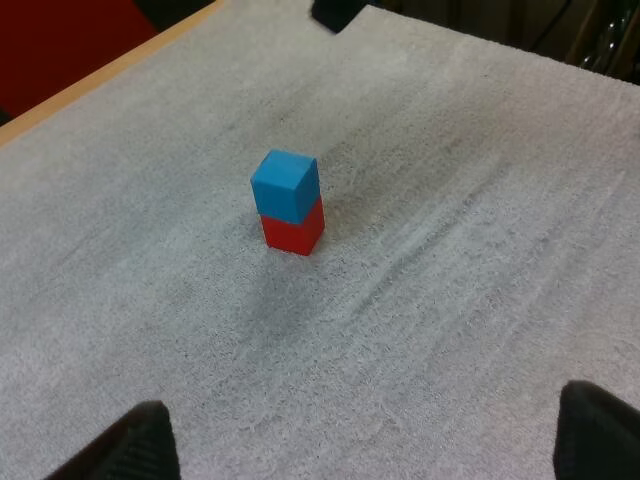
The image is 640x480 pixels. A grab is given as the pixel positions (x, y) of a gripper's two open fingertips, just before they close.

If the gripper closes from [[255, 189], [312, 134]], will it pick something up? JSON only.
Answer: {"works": false, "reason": "slips"}

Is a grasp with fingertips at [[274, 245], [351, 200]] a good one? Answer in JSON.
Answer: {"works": false, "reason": "slips"}

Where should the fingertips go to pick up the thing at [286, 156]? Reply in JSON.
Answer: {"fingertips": [[249, 217], [326, 177]]}

